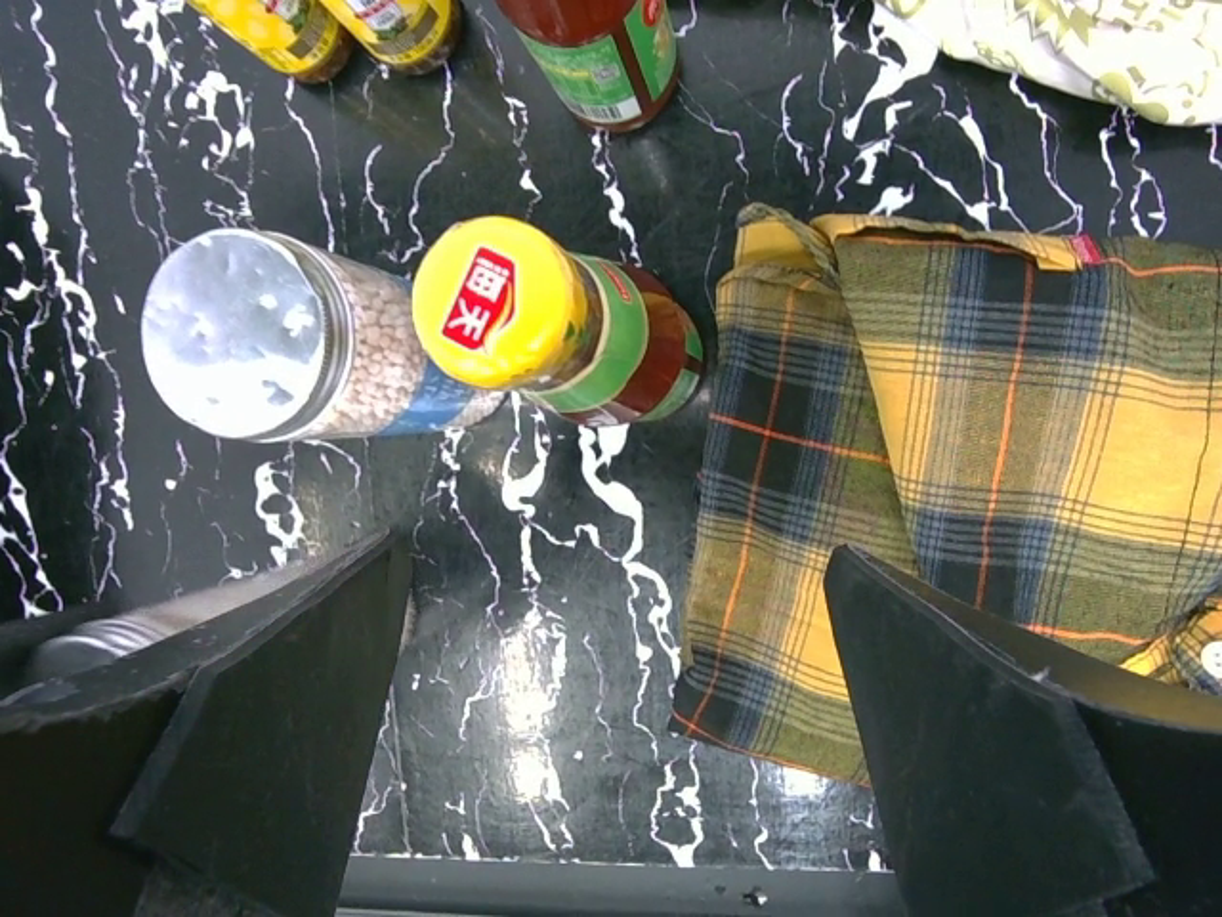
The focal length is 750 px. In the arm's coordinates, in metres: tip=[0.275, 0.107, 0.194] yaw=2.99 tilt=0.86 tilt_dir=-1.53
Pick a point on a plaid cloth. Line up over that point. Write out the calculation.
Plaid cloth: at (986, 409)
Going straight down, the gripper lands at: (701, 500)
Offset right in the image ~ 0.102 m
Offset up in the image ~ 0.035 m
Image right, in the arm's axes = (cos(yaw), sin(yaw)) = (cos(2.99), sin(2.99)) = (-0.989, 0.151)
Image up, in the arm's axes = (-sin(yaw), cos(yaw)) = (-0.151, -0.989)
Move = offset right * image right + offset up * image up = 0.102 * (-0.989, 0.151) + 0.035 * (-0.151, -0.989) = (-0.106, -0.019) m
Target = tip + move = (0.275, 0.107) + (-0.106, -0.019) = (0.169, 0.088) m
Distance to move = sqrt((-0.106)**2 + (-0.019)**2) = 0.108 m
Already lined up (within 0.02 m)? 0.108 >= 0.02, so no
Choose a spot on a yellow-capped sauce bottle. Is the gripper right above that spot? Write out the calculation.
Yellow-capped sauce bottle: at (294, 37)
Going straight down, the gripper lands at: (701, 500)
Offset right in the image ~ -0.165 m
Offset up in the image ~ 0.195 m
Image right, in the arm's axes = (cos(yaw), sin(yaw)) = (cos(2.99), sin(2.99)) = (-0.989, 0.151)
Image up, in the arm's axes = (-sin(yaw), cos(yaw)) = (-0.151, -0.989)
Move = offset right * image right + offset up * image up = -0.165 * (-0.989, 0.151) + 0.195 * (-0.151, -0.989) = (0.134, -0.218) m
Target = tip + move = (0.275, 0.107) + (0.134, -0.218) = (0.409, -0.111) m
Distance to move = sqrt(0.134**2 + (-0.218)**2) = 0.256 m
Lined up (within 0.02 m)? 0.256 >= 0.02, so no
